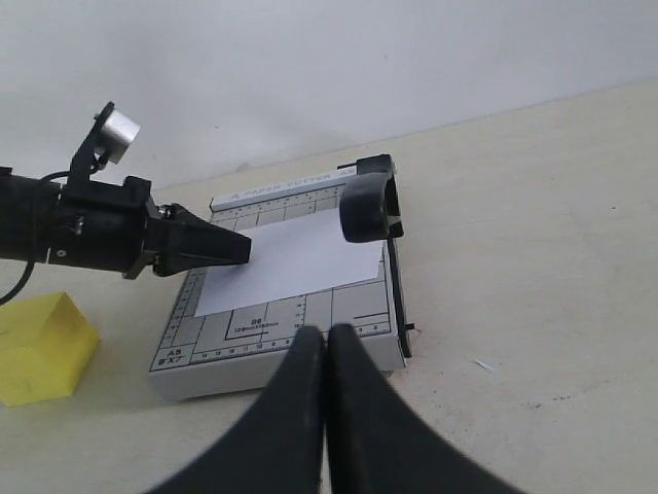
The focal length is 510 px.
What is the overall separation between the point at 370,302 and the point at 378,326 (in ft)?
0.080

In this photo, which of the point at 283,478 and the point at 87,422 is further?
the point at 87,422

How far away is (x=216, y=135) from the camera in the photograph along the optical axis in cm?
64.7

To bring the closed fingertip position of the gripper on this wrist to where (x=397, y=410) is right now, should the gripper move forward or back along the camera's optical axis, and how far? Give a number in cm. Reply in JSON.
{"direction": "back", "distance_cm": 4.0}

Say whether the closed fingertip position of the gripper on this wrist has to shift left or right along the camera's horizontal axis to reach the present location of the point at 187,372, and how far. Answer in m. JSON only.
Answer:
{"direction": "left", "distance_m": 0.097}

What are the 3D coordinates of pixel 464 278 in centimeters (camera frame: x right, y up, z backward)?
(10.9, -4.3, -40.6)

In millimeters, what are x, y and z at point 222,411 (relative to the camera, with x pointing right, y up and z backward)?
(-75, -133, -363)

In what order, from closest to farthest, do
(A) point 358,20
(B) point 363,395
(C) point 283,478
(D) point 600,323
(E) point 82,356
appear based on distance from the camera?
(C) point 283,478 → (B) point 363,395 → (D) point 600,323 → (E) point 82,356 → (A) point 358,20

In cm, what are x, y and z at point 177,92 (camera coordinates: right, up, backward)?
(-18.1, 16.0, -61.3)

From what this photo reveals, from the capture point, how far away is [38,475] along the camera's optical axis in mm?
361

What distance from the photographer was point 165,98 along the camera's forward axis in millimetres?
620

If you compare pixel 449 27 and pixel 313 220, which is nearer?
pixel 313 220

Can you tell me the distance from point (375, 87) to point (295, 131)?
4.47 inches

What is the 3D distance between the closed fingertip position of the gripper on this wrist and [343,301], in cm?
24.4

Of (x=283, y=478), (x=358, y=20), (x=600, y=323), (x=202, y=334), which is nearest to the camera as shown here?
(x=283, y=478)

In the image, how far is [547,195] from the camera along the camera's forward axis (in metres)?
0.464

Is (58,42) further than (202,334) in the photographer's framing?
Yes

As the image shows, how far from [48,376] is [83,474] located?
9.3 cm

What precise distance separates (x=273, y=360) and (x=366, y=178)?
181mm

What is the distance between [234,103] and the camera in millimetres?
619

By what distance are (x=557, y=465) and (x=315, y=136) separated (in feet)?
1.517

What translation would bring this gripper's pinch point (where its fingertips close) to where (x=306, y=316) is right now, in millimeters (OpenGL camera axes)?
(-14, -33, -241)

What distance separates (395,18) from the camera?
1.801ft

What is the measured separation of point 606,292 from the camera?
356mm

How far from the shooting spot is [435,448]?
0.070 m

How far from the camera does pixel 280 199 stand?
50.5 centimetres

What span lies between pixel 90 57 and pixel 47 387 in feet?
1.229
